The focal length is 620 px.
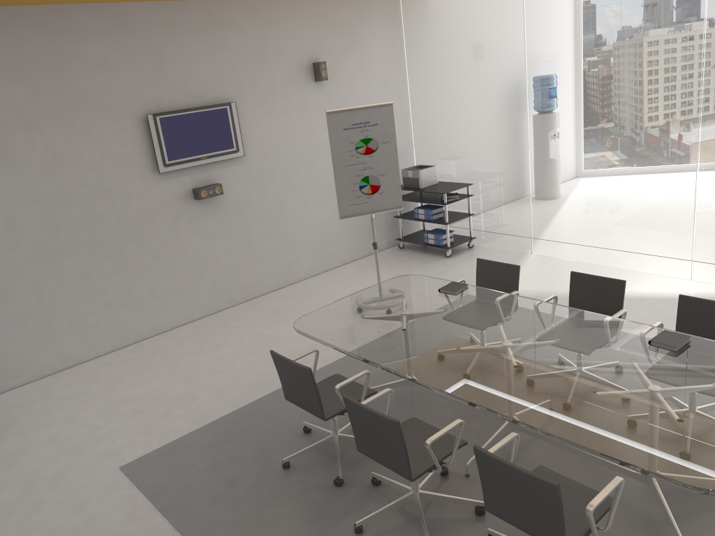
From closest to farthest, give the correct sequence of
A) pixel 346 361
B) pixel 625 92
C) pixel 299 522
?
pixel 299 522 < pixel 346 361 < pixel 625 92

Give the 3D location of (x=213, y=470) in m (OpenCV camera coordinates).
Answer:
(-0.97, 1.36, 4.15)

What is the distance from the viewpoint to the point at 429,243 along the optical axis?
811 cm

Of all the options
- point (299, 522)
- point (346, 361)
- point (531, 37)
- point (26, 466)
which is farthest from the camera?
point (531, 37)

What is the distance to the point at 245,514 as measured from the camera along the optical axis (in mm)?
3693

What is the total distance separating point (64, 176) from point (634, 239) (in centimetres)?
576

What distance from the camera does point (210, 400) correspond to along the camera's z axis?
201 inches

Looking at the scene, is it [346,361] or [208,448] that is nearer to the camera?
[208,448]

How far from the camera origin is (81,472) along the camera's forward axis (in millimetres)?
4328

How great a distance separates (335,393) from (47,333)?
11.6 feet

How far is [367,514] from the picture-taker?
3.57 metres

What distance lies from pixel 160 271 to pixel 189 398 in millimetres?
1838

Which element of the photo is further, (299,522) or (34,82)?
(34,82)

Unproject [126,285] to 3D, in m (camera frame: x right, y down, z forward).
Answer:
(-2.35, 0.18, 6.29)

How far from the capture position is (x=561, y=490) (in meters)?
2.94

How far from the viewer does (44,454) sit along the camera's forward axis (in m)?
4.60

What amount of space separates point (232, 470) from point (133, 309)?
2843mm

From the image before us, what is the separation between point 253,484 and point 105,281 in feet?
10.2

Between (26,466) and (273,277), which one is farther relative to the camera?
(273,277)

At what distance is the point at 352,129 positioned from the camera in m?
5.94

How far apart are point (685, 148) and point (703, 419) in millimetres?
3928

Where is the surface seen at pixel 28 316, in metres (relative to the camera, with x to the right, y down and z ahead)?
(-3.04, 0.45, 5.74)

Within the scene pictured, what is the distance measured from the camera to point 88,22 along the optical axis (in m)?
5.67
